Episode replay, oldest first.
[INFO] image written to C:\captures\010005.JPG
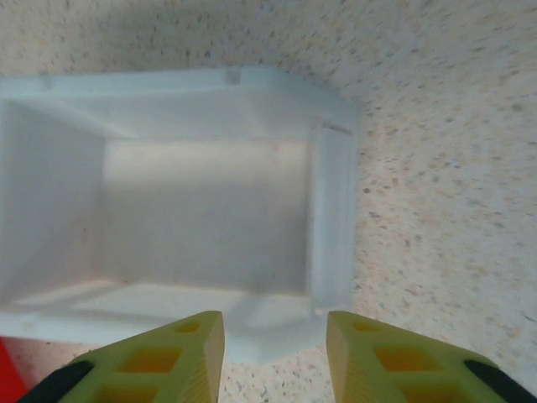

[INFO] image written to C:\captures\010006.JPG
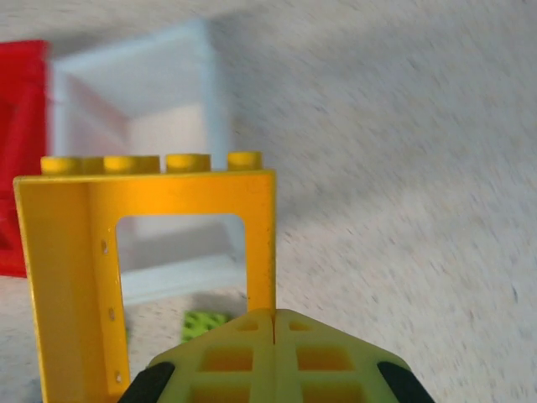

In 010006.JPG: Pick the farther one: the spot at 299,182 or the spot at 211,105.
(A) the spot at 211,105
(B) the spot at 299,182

B

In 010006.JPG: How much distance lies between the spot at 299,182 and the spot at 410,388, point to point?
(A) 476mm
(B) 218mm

B

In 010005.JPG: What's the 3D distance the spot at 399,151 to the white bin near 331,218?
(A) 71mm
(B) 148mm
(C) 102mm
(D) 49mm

A

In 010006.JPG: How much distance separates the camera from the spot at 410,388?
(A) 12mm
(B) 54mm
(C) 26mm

B

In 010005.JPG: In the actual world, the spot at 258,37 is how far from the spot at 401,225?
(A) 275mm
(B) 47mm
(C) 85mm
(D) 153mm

D

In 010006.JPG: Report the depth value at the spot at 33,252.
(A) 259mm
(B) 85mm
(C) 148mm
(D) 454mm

B

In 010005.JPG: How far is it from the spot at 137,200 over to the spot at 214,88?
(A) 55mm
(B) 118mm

B

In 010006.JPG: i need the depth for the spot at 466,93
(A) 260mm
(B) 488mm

A

